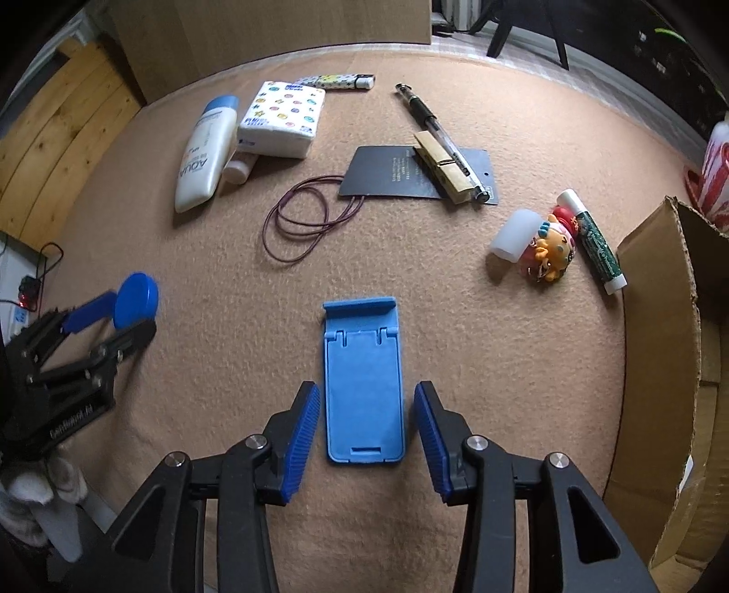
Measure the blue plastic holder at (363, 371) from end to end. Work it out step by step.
Physical size ≈ 7.9 cm
Opposite edges: (359, 299), (367, 463)
Size in the image = √((367 − 359)² + (463 − 299)²) = 164 px
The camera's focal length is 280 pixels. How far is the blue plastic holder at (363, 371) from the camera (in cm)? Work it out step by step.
Distance from the camera = focal length × physical size ÷ size in the image = 280 × 7.9 ÷ 164 = 13.5 cm
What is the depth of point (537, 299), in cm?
13.2
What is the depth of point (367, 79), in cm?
19.0
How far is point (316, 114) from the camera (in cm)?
16.6
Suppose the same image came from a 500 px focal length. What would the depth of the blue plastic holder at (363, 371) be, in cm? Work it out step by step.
Distance from the camera = focal length × physical size ÷ size in the image = 500 × 7.9 ÷ 164 = 24.1 cm
